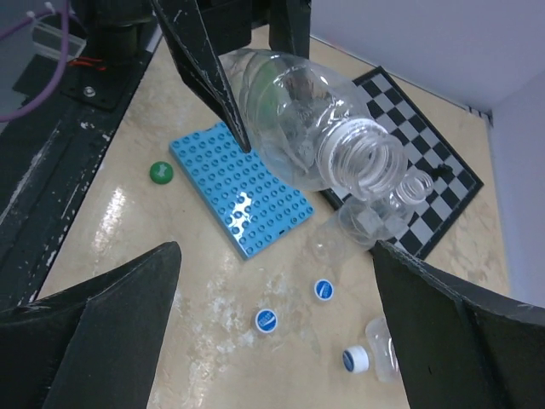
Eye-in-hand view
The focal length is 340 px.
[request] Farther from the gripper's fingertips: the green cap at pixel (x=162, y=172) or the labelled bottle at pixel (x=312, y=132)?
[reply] green cap
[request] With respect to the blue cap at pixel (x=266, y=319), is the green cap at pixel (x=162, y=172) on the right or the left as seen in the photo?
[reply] left
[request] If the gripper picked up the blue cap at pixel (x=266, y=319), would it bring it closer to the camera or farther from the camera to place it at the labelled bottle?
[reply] closer
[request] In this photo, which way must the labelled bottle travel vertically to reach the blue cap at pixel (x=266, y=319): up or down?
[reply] down
